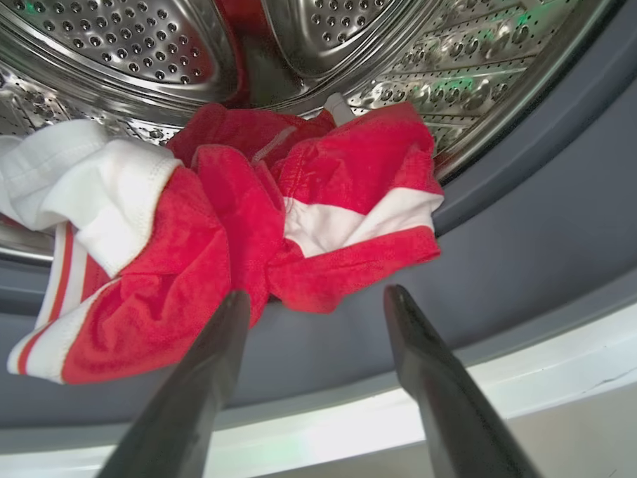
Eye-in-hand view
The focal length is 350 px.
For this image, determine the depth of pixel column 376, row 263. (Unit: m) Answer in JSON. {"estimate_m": 0.14}
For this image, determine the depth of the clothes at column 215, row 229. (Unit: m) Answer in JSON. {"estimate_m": 0.14}
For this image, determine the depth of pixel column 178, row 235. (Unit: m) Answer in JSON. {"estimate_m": 0.13}
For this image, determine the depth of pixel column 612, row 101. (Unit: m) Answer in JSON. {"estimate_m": 0.10}
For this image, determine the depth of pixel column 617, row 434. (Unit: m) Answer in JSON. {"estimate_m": 0.15}
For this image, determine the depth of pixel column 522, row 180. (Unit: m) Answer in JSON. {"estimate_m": 0.12}
